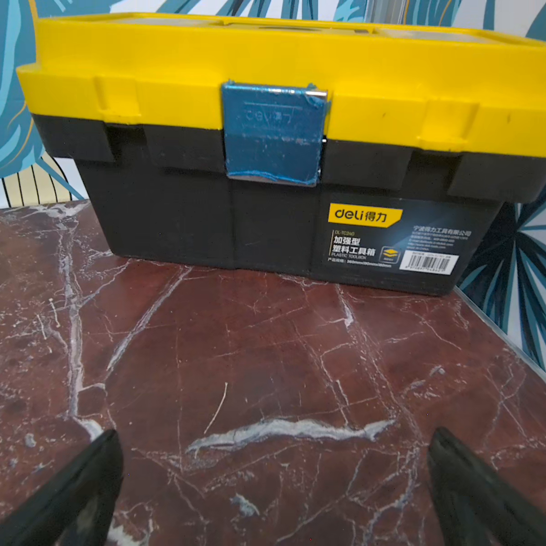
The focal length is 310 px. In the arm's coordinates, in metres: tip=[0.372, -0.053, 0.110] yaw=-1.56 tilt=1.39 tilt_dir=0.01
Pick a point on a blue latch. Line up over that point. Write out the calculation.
Blue latch: pixel (271, 136)
Going straight down, the gripper lands at: (269, 543)
Error right in the picture ≈ -0.004 m
Error up in the picture ≈ 0.164 m
Picture right, in the arm's axes = (cos(yaw), sin(yaw)) = (cos(-1.56), sin(-1.56)) = (0.011, -1.000)
Picture up, in the arm's axes = (-sin(yaw), cos(yaw)) = (1.000, 0.011)
Move = error right × picture right + error up × picture up = -0.004 × (0.011, -1.000) + 0.164 × (1.000, 0.011) = (0.164, 0.006) m
Target = tip + move = (0.372, -0.053) + (0.164, 0.006) = (0.536, -0.047) m
Length of the move = √(0.164² + 0.006²) = 0.164 m
Lined up before moving (within 0.02 m)? 0.164 ≥ 0.02, so no
